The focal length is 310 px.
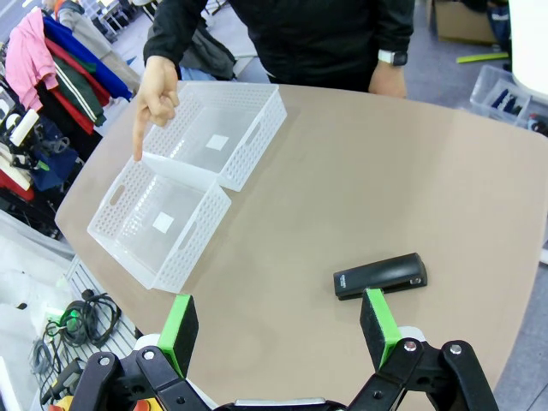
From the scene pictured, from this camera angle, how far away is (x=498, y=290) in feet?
1.027

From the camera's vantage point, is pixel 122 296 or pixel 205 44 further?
pixel 205 44

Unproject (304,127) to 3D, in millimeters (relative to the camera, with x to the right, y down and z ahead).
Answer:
(56, -160, 575)

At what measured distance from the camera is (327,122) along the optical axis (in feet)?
1.826

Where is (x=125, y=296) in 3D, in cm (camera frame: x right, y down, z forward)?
(-30.5, 17.4, 56.9)

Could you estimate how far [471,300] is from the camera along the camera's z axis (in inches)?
12.81

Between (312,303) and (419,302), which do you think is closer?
(419,302)

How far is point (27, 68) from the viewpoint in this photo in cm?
117.0

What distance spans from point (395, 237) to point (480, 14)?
1.972m

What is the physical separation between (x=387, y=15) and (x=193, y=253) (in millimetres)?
580

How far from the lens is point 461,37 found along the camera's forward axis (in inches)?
63.91

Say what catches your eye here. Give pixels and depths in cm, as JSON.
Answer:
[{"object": "stapler", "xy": [381, 274], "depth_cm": 35.2}]

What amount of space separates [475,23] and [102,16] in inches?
222.39

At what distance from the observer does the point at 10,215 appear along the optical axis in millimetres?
1630

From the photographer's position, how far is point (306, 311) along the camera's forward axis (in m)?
0.414

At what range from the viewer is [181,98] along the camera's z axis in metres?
0.702

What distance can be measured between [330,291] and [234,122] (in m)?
0.432

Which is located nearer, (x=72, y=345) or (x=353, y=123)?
(x=353, y=123)
